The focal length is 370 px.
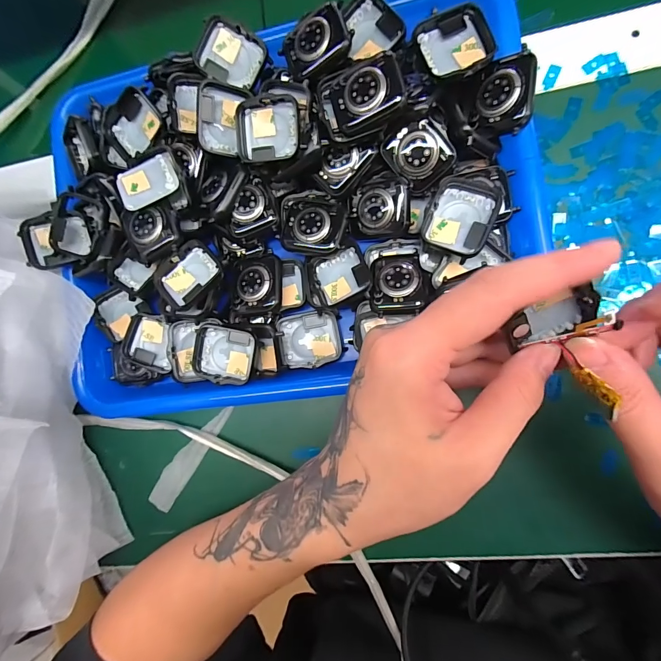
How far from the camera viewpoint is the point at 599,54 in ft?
0.780

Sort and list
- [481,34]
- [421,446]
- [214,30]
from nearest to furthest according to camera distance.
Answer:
[421,446], [481,34], [214,30]

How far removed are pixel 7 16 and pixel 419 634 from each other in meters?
1.671

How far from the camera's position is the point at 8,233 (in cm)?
25.4

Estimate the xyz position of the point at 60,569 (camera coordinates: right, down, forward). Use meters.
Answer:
(-0.172, 0.152, 0.233)

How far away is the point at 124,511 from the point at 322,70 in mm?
344

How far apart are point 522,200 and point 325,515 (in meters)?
0.208

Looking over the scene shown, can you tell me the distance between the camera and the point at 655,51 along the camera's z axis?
0.231 m

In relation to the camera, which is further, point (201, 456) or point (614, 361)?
point (201, 456)

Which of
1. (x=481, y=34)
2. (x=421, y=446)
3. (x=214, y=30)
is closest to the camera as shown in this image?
(x=421, y=446)

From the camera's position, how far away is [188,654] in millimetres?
206

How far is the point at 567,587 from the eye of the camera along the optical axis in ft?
0.956

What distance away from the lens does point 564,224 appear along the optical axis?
0.782 ft

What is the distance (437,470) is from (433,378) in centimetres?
3.5

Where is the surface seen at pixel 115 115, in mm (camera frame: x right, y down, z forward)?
(-150, -150, 255)

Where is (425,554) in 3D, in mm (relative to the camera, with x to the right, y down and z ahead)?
(66, 156, 255)

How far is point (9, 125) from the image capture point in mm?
316

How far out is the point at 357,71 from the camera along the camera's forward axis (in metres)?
0.213

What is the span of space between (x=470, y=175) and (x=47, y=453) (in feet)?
1.081

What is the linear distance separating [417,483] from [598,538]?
0.176m

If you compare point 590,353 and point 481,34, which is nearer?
point 590,353

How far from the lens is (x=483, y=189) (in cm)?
21.5
